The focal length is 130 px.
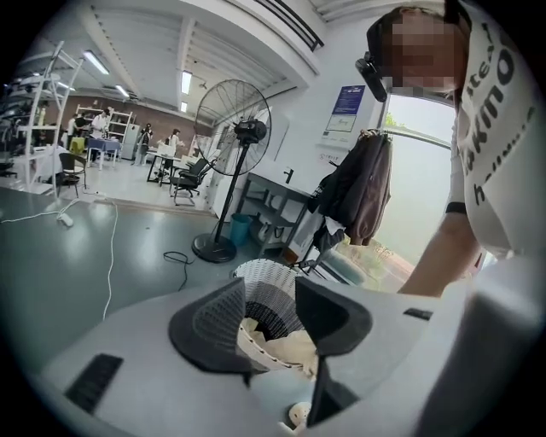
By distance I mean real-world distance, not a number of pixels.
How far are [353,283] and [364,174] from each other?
122.2cm

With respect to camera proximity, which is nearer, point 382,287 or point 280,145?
point 382,287

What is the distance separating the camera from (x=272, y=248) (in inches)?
60.76

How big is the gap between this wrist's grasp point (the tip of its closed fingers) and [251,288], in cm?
59.8

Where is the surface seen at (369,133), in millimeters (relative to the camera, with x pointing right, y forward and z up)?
(690, 679, 576)

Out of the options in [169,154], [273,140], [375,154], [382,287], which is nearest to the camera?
[375,154]

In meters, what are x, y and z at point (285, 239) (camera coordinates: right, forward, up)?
(0.157, 1.388, -0.257)

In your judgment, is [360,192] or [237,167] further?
[237,167]

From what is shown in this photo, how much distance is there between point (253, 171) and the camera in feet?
4.938

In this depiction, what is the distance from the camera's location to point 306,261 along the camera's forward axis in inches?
44.08

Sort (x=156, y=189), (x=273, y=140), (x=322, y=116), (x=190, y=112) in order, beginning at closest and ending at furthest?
(x=322, y=116)
(x=273, y=140)
(x=156, y=189)
(x=190, y=112)

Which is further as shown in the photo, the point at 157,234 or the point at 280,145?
the point at 280,145

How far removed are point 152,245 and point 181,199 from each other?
196.6 cm

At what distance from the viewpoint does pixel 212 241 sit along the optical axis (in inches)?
44.58

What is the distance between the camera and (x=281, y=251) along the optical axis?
1507 millimetres

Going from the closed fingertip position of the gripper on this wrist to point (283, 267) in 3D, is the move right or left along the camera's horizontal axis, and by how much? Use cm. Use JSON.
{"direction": "right", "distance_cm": 5.4}

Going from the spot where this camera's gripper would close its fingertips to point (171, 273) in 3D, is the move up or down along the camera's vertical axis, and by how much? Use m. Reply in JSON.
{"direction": "down", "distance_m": 0.319}

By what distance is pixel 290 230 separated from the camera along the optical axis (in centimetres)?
137.6

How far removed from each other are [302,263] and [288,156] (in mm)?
1312

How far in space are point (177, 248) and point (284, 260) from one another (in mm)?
1066

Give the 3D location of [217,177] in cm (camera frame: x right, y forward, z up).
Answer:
(-98.4, 221.1, 69.6)

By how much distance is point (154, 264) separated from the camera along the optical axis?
657 millimetres

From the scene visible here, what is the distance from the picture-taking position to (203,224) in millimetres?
1423

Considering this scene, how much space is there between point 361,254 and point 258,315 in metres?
1.253

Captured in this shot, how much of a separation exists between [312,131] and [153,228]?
1.979 meters

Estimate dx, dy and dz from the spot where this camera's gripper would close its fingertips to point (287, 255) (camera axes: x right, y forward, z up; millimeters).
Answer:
(184, 1307, -397)

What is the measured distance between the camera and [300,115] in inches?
59.12
